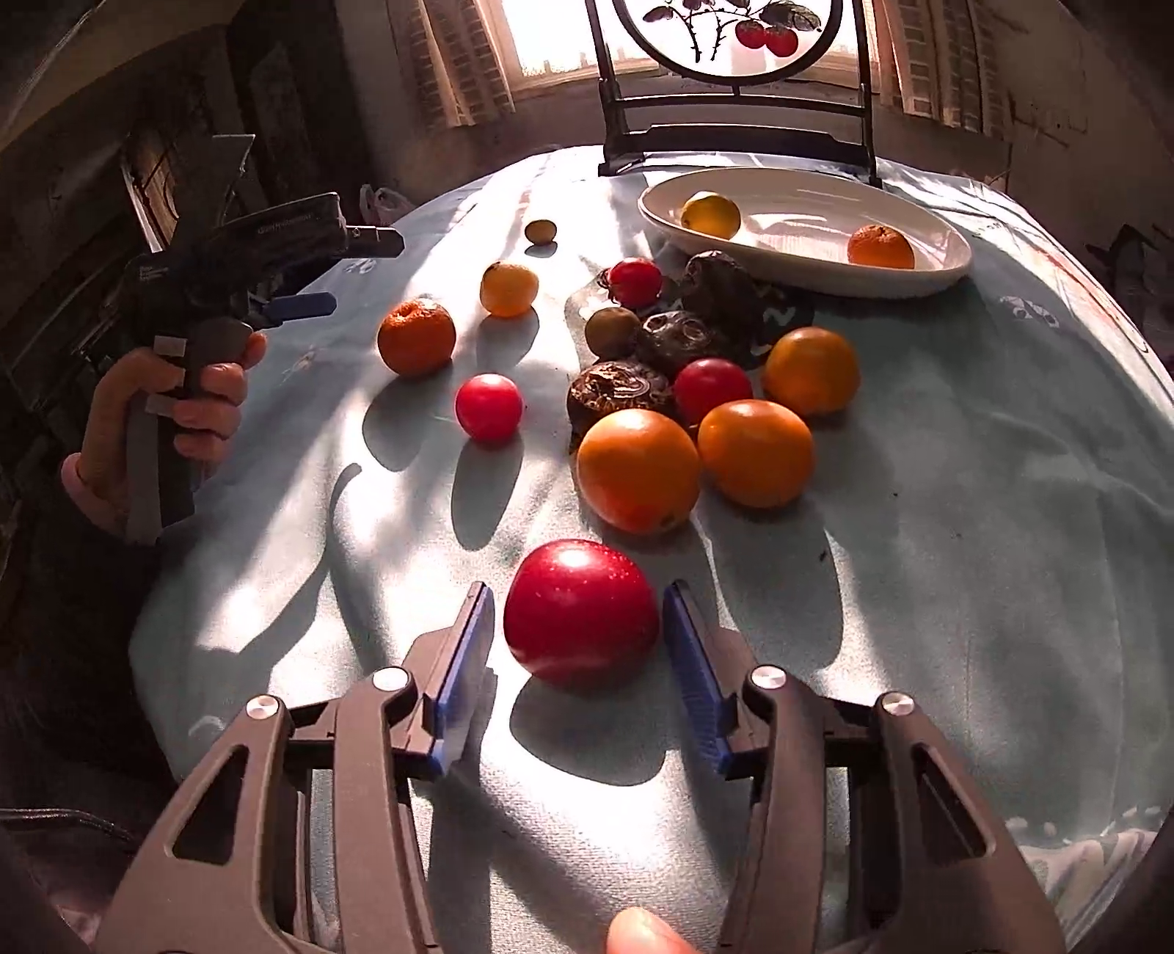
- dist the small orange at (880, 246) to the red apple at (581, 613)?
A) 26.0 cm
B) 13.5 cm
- A
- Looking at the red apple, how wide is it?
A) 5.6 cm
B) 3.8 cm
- B
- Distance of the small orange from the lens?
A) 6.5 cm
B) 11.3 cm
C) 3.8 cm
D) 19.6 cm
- D
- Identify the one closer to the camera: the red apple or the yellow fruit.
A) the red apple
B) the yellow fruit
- A
